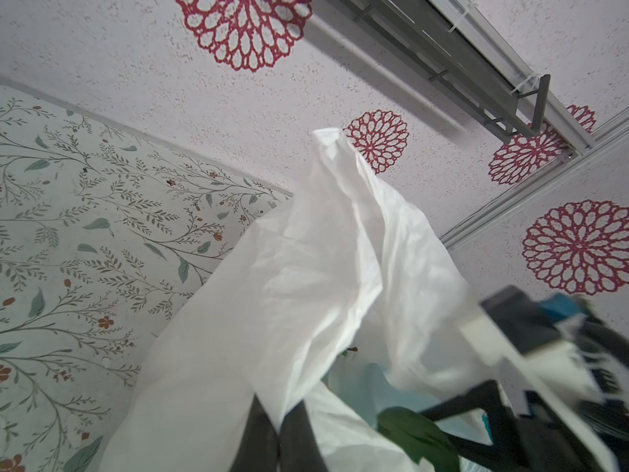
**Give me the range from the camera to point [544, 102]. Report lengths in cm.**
51.8 centimetres.

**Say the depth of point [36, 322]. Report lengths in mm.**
It's 239 millimetres away.

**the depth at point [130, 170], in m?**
Looks like 0.406 metres.

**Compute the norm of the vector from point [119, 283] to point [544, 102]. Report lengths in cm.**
approx 73.2 centimetres

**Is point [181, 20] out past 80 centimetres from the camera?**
No

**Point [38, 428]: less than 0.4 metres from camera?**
Yes

